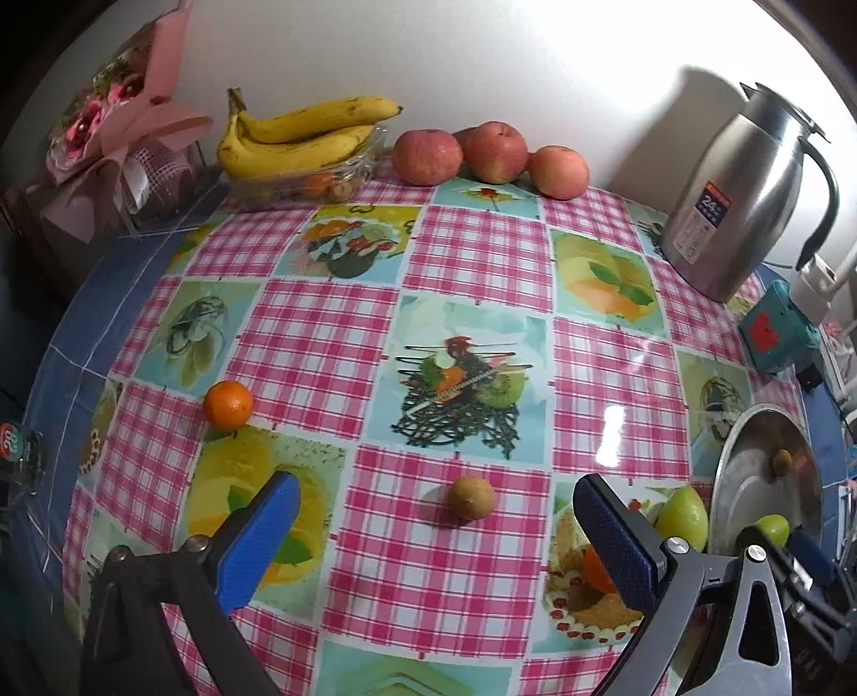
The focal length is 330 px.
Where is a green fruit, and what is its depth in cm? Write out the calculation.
Location: (504, 390)
Edge pixels: (494, 377), (513, 403)
Span in the image = sqrt((513 - 494)**2 + (403 - 377)**2) = 32 px
Real span ~ 2.2 cm
Depth = focal length * real span / span in the image = 330 * 2.2 / 32 = 22.7 cm
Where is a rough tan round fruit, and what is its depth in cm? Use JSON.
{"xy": [471, 499], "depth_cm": 16.6}
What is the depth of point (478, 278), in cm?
26.2
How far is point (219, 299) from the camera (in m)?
0.252
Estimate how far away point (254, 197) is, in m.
0.302
